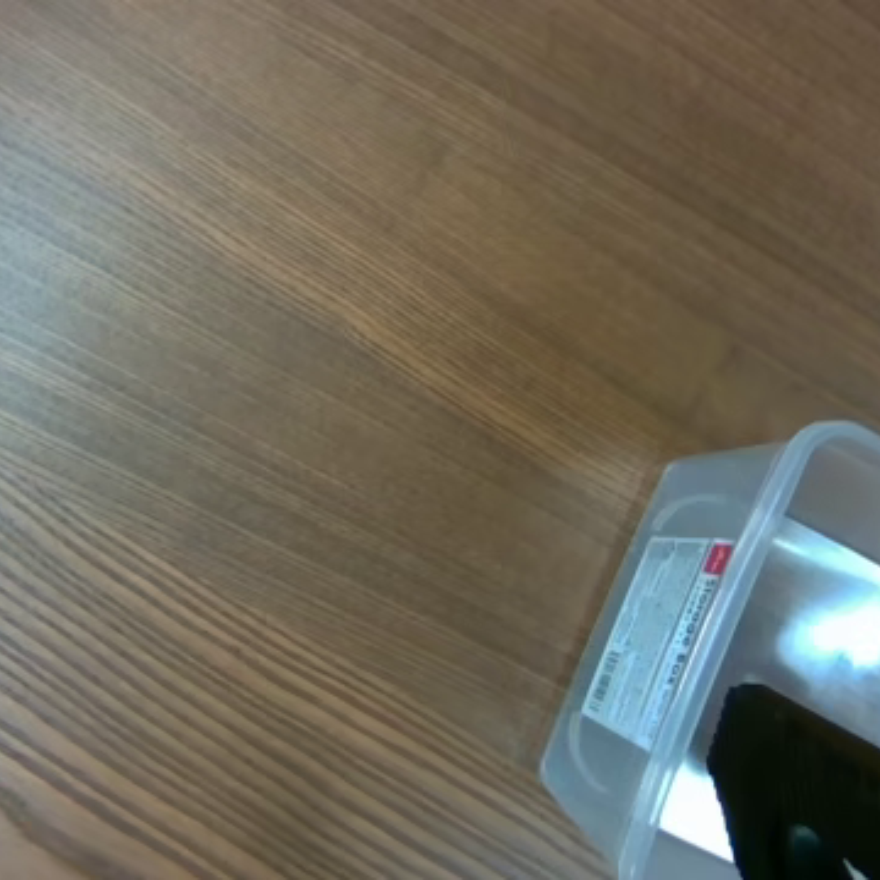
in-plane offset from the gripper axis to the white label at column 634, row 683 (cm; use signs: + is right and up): 11.0, -14.1
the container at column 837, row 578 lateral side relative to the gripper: right
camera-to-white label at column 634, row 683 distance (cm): 29.9
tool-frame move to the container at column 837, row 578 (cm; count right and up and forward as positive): 23.6, -15.2, 24.0
